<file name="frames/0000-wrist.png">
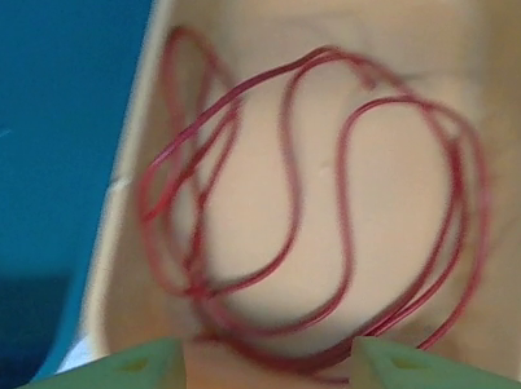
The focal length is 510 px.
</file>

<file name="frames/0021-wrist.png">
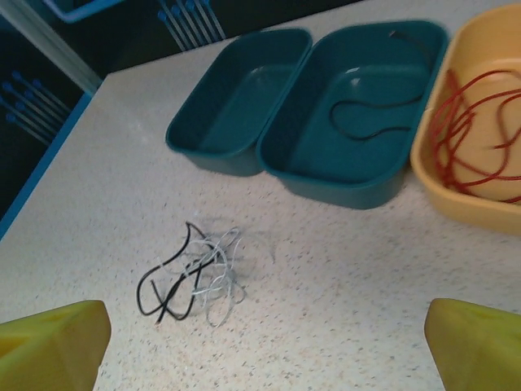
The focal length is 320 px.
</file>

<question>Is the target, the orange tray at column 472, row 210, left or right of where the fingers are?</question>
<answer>right</answer>
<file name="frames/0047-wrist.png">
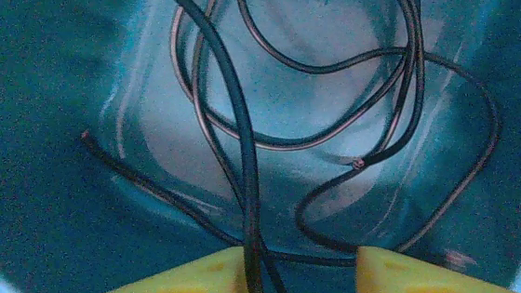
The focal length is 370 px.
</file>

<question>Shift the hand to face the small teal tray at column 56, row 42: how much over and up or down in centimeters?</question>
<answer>left 7.7 and up 4.7</answer>
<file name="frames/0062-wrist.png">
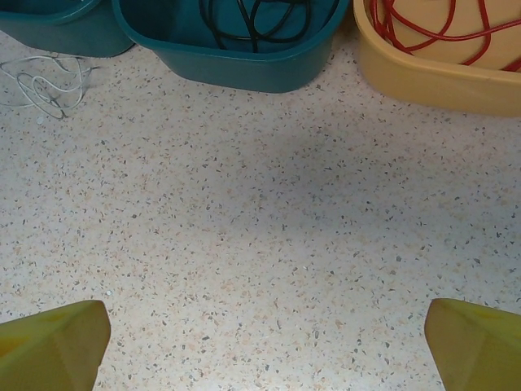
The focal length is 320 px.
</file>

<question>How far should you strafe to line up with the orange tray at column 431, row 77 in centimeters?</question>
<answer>right 9.8</answer>
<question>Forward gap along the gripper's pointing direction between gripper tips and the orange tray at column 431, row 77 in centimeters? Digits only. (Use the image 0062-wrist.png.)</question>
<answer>13.1</answer>
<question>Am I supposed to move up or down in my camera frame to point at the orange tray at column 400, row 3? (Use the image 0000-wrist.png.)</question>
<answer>up</answer>
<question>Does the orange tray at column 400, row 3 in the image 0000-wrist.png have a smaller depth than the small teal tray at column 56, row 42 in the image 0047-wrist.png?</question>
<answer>no</answer>
